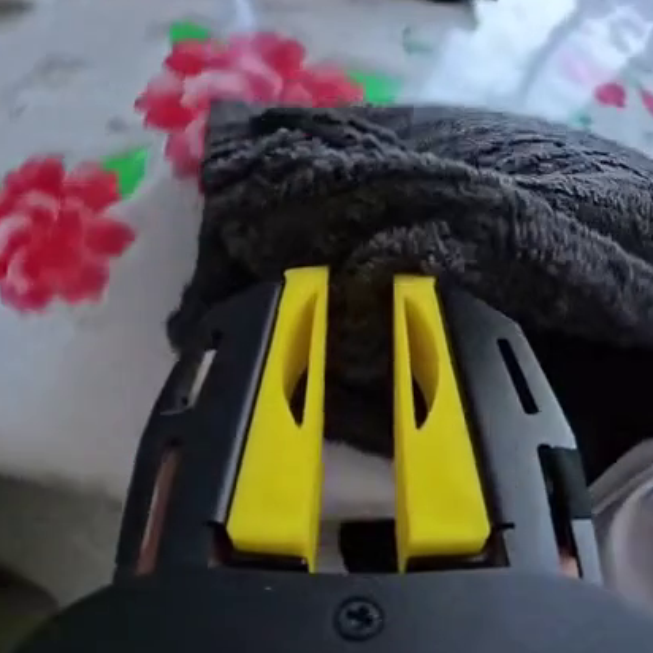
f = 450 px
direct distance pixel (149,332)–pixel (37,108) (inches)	8.5
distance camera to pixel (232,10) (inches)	14.4
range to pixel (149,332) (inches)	10.5
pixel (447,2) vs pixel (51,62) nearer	pixel (51,62)
